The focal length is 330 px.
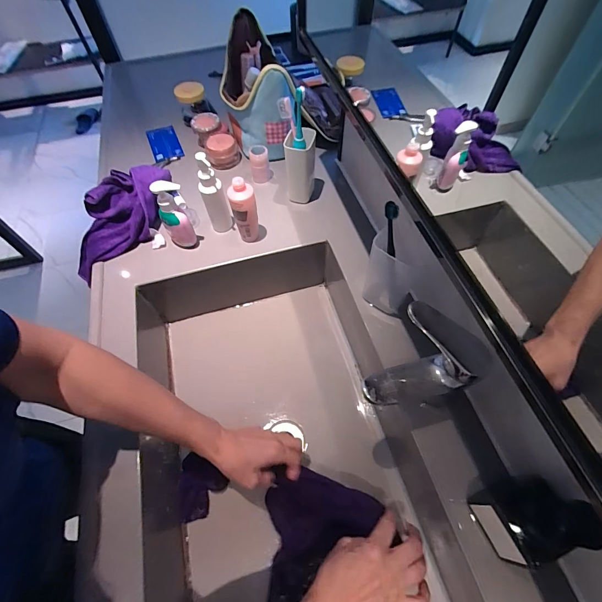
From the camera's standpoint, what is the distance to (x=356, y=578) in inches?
14.20

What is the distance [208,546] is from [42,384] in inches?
14.66

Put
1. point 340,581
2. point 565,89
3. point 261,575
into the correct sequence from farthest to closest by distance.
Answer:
point 565,89
point 261,575
point 340,581

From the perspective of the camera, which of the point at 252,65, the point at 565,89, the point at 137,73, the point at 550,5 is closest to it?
the point at 252,65

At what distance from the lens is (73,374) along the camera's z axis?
1.109 feet

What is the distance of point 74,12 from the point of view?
1.636m

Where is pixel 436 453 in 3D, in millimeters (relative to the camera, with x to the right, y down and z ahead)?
(183, 205, 443)

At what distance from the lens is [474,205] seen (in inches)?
26.65

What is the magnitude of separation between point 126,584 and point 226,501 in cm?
17.8

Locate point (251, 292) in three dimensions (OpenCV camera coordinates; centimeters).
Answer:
(-10.9, -1.9, 72.0)

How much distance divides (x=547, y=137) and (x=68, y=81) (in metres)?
2.644

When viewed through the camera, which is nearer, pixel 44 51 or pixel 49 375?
pixel 49 375

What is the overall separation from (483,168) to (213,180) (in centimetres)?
58.4

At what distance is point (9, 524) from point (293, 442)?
0.321 m

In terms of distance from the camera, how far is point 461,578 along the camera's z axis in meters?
0.482

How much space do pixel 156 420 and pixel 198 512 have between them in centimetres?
24.7

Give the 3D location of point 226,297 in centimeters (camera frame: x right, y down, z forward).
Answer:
(-16.1, -0.7, 71.6)

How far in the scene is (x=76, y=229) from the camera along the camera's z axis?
1830 millimetres

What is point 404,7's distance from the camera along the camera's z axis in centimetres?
210.1

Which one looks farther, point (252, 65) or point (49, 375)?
point (252, 65)

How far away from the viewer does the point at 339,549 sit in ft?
1.291

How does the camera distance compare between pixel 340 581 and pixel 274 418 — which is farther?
pixel 274 418

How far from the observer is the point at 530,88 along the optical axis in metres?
1.607
